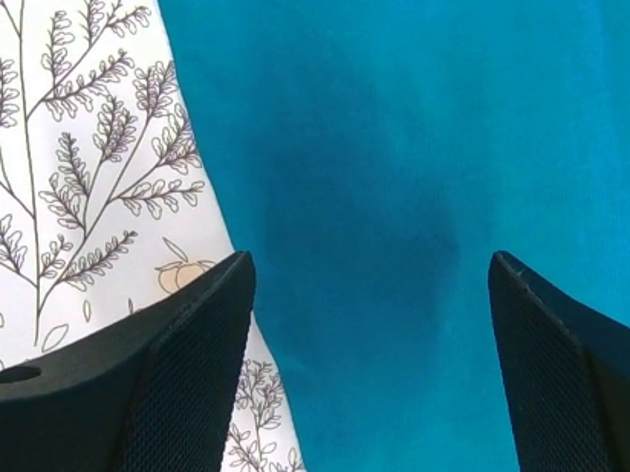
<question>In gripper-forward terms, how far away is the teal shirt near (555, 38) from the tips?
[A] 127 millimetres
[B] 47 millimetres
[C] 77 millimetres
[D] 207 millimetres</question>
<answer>[B] 47 millimetres</answer>
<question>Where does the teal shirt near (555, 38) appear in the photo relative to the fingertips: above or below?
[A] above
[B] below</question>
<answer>[A] above</answer>
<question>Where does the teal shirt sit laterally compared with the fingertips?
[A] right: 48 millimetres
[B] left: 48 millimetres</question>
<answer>[A] right: 48 millimetres</answer>
